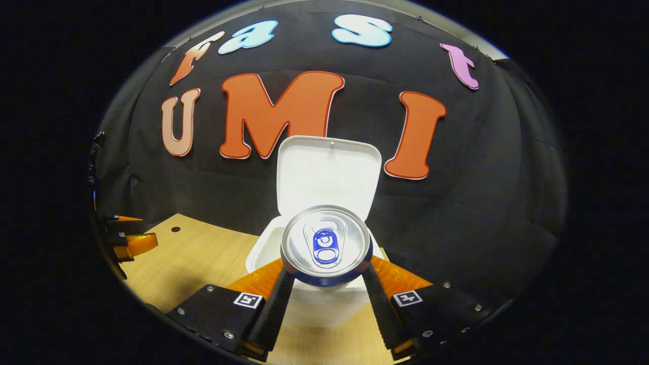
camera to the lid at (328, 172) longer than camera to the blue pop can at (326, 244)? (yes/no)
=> Yes.
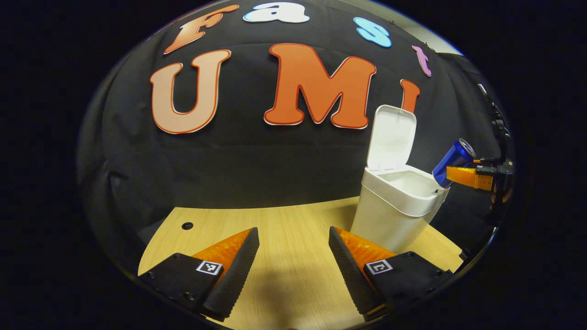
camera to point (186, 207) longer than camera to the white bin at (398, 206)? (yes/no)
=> Yes.
